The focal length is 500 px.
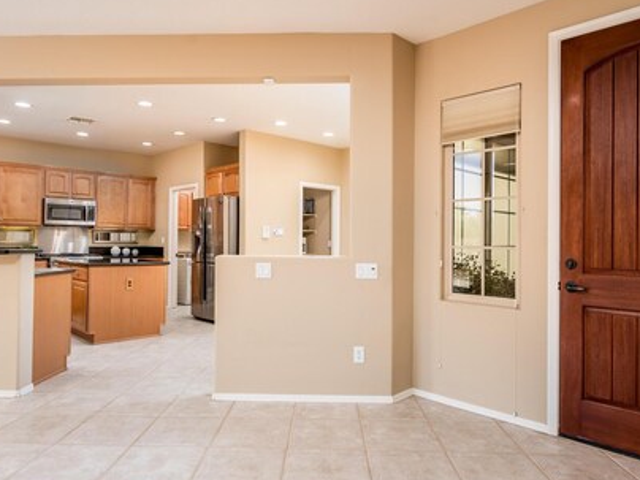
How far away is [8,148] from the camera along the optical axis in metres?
7.39

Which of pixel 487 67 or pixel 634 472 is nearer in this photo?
pixel 634 472

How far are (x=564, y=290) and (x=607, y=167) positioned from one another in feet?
2.39

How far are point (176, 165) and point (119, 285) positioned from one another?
3000 mm

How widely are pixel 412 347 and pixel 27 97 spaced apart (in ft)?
15.8

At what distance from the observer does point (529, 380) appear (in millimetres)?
3123

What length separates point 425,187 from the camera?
3.73m

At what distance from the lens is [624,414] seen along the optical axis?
2.72m

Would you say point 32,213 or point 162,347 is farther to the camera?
point 32,213

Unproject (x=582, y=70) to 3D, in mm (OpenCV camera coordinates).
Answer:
(1498, -960, 2990)

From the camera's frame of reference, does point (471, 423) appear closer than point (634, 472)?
No

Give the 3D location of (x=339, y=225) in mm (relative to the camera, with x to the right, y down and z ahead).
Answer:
(318, -213, 8307)

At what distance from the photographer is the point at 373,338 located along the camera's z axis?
355cm

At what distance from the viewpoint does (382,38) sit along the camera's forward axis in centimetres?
365

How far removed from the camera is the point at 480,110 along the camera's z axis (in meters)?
3.47

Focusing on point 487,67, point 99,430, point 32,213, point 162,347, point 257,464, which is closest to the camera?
point 257,464

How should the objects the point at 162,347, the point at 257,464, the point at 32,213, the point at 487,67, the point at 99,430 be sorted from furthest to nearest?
the point at 32,213, the point at 162,347, the point at 487,67, the point at 99,430, the point at 257,464

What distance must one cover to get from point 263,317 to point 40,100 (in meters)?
3.92

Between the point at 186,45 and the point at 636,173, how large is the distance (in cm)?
298

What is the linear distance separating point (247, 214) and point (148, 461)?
15.3 ft

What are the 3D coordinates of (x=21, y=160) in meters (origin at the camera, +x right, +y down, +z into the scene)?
(-4.49, -1.17, 7.52)

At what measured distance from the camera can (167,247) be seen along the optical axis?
8423 mm

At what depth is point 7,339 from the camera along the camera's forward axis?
3.56 metres
